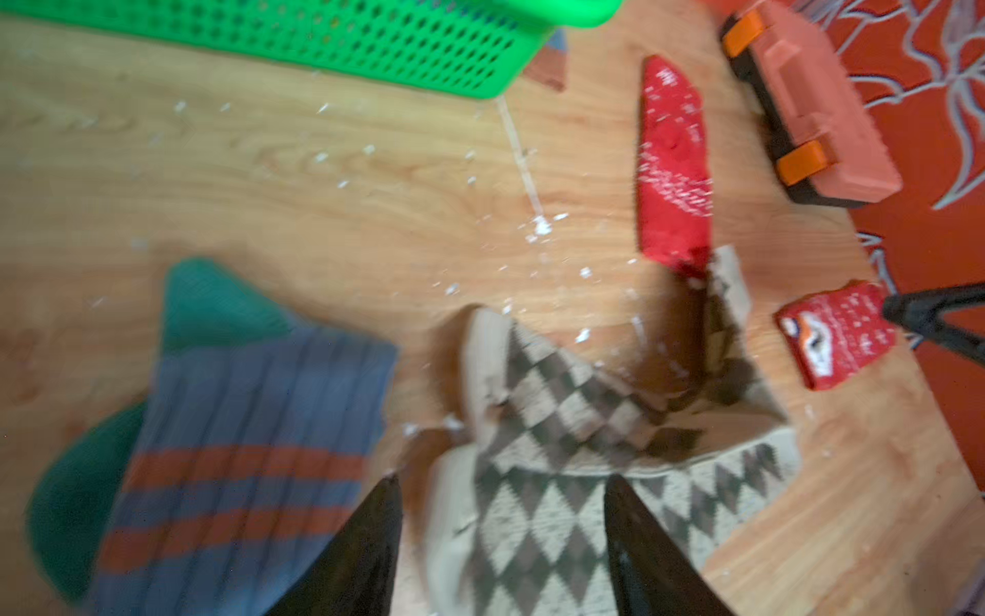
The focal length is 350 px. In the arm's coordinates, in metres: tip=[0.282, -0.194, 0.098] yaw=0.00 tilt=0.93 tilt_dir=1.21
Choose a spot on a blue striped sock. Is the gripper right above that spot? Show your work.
Blue striped sock: at (240, 468)
Going straight down, the gripper lands at: (430, 476)
Gap right in the image ≈ -0.071 m
Gap up in the image ≈ 0.005 m
Image right, in the arm's axes = (cos(yaw), sin(yaw)) = (cos(0.00), sin(0.00)) = (1.000, 0.000)
Image up, in the arm's axes = (-sin(yaw), cos(yaw)) = (0.000, 1.000)
Move = gap right · image right + gap up · image up = -0.071 · (1.000, 0.000) + 0.005 · (0.000, 1.000) = (-0.071, 0.005) m
Goal = tip + move = (0.282, -0.194) + (-0.071, 0.005) = (0.211, -0.189) m
Distance to move = √((-0.071)² + 0.005²) = 0.071 m
Lined up (within 0.02 m)? 0.071 ≥ 0.02, so no
